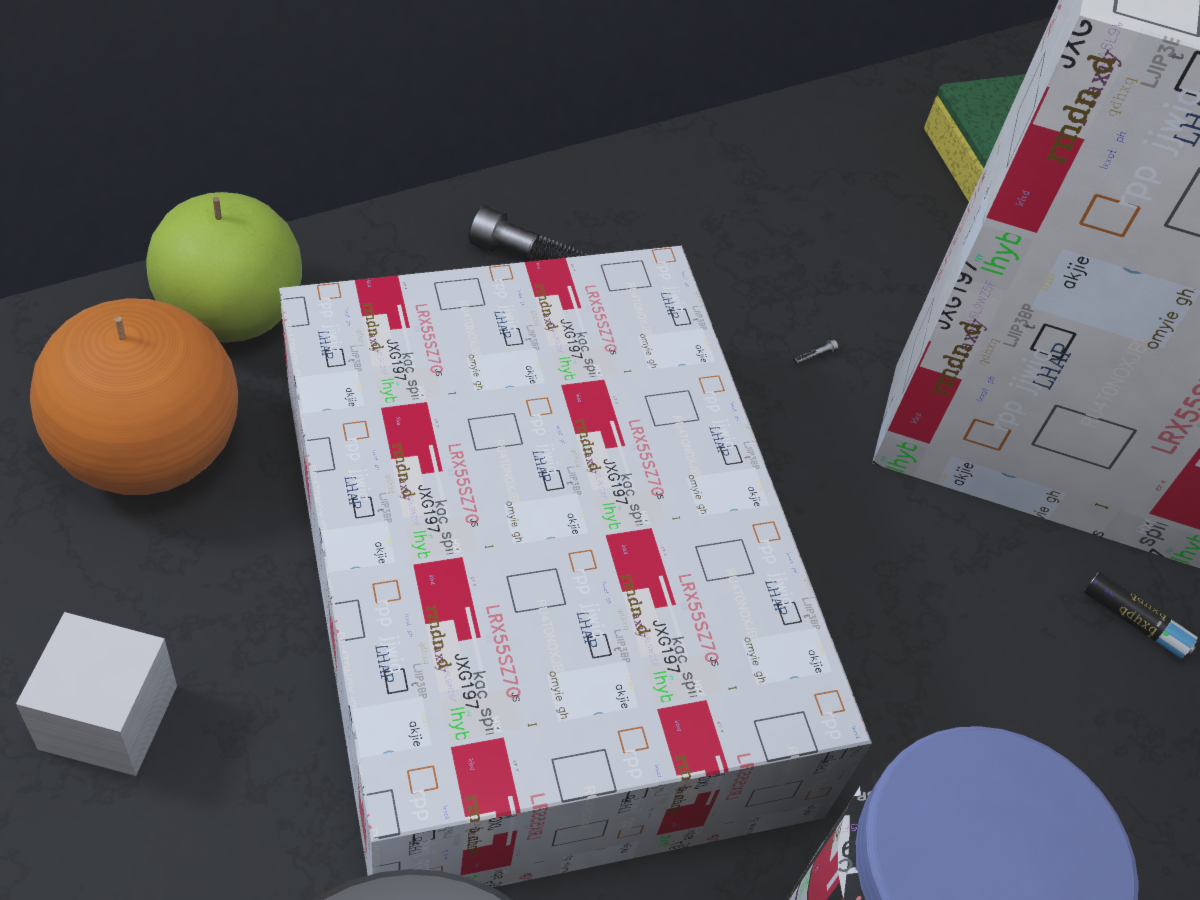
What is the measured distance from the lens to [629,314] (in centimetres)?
54.7

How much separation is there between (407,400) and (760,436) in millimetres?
164

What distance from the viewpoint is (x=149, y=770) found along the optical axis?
0.487 meters

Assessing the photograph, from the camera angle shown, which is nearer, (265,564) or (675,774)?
(675,774)

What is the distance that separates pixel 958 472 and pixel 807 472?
61 mm

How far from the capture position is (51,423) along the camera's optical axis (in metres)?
0.507

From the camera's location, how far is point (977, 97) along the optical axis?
70.4 cm

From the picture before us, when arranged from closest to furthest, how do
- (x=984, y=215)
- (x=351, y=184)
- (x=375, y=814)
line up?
(x=375, y=814), (x=984, y=215), (x=351, y=184)

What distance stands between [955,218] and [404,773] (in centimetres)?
40.8

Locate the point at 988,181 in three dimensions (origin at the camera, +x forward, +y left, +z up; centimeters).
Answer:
(51.1, -13.8, 9.5)

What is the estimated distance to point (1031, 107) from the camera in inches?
18.07

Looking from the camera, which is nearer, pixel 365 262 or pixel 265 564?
pixel 265 564

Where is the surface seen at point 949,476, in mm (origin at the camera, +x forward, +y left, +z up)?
(590, -144, -11)

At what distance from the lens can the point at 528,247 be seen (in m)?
0.632

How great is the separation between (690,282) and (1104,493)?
18.4 centimetres

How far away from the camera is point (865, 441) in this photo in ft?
1.990

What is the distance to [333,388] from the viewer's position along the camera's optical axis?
510mm

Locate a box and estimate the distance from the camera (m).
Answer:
(555, 571), 0.477 m

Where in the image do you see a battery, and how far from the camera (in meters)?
[1141, 615], 0.560 meters
